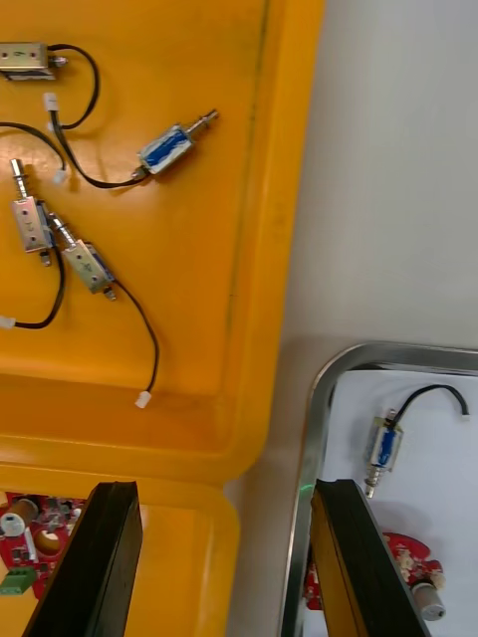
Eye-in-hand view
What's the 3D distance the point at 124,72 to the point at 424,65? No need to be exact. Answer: About 177 millimeters.
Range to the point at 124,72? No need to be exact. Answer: About 224 millimeters.
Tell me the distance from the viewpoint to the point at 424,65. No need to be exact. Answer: About 230 millimeters.
